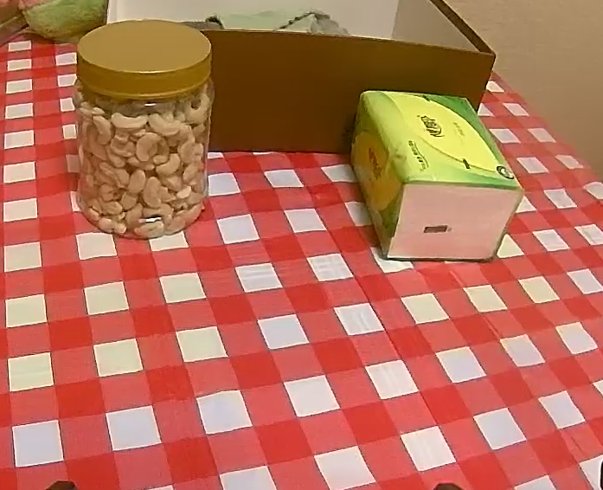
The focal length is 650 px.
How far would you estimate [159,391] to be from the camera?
37.2 centimetres

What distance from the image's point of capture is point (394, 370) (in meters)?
0.41

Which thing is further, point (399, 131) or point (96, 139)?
point (399, 131)

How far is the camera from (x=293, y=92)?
544 millimetres

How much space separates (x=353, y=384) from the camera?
15.68 inches

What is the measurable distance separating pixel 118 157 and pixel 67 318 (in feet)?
0.38

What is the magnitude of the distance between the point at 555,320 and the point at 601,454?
0.403 ft

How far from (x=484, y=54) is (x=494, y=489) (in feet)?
1.24

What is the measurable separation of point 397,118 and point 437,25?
227 millimetres

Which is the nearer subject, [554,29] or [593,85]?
[554,29]

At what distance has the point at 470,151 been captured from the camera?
47.8 centimetres

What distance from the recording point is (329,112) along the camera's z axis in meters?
0.56

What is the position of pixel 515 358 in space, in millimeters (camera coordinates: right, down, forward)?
(152, 77, 436)

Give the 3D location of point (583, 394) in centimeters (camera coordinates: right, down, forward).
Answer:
(20.1, 10.0, 41.8)

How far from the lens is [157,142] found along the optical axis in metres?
0.43

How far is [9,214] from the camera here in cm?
47.4

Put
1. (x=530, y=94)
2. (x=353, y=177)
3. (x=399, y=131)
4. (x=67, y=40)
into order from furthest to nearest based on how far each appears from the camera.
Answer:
1. (x=530, y=94)
2. (x=67, y=40)
3. (x=353, y=177)
4. (x=399, y=131)

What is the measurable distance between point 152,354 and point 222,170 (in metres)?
0.21

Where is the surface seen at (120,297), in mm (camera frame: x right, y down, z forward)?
(-123, 34, 427)

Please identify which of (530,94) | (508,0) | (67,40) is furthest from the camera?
(530,94)

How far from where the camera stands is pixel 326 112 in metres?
0.56

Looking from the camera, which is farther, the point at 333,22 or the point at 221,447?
the point at 333,22

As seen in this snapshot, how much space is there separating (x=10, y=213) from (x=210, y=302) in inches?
7.22
